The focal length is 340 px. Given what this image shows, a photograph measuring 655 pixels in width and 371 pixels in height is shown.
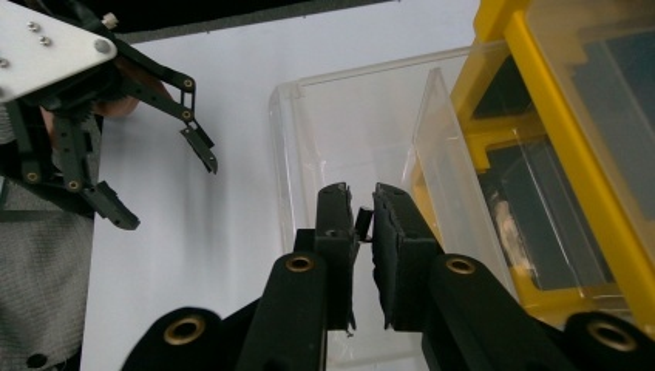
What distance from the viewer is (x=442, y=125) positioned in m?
0.160

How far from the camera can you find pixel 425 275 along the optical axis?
2.99 inches

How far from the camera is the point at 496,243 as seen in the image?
0.124 meters

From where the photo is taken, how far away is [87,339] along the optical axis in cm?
30.5

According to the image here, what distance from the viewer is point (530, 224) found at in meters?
0.205

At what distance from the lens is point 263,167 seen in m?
0.363

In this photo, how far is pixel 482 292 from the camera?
0.203 ft

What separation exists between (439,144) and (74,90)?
0.226 meters

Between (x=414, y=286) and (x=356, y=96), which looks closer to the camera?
(x=414, y=286)

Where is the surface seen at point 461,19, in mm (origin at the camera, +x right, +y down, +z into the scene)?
(171, -212, 426)

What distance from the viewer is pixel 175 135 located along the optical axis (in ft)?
1.262

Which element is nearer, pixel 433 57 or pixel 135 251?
pixel 433 57

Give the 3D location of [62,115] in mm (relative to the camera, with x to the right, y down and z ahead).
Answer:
(-172, -46, 216)

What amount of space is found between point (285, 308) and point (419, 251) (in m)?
0.033

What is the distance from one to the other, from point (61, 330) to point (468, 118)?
455 mm

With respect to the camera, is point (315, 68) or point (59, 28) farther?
point (315, 68)

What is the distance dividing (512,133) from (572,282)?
0.097 m

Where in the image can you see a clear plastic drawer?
(348, 147)
